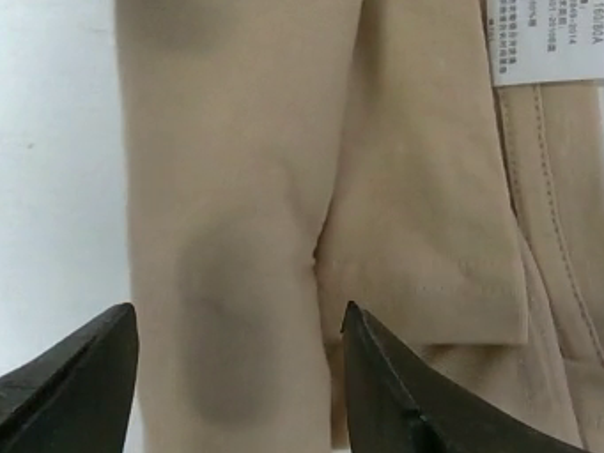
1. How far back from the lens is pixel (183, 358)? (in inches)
6.8 in
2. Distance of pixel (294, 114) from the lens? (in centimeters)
17.1 cm
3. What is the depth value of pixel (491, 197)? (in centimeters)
19.3 cm
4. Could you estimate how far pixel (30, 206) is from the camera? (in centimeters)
24.6 cm
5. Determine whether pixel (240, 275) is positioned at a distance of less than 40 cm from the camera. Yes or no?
yes
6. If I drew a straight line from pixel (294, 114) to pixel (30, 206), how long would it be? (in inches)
4.9 in
